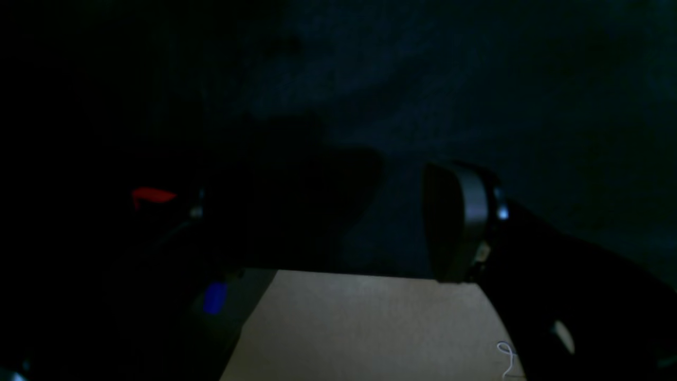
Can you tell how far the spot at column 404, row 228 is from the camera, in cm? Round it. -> Approximately 15 cm
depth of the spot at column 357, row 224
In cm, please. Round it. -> Approximately 15 cm
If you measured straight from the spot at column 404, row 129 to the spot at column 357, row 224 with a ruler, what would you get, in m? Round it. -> Approximately 0.05 m
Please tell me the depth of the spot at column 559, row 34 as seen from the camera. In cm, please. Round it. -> Approximately 10 cm
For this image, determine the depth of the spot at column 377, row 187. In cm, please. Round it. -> Approximately 14 cm
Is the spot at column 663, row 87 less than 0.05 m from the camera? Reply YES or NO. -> NO
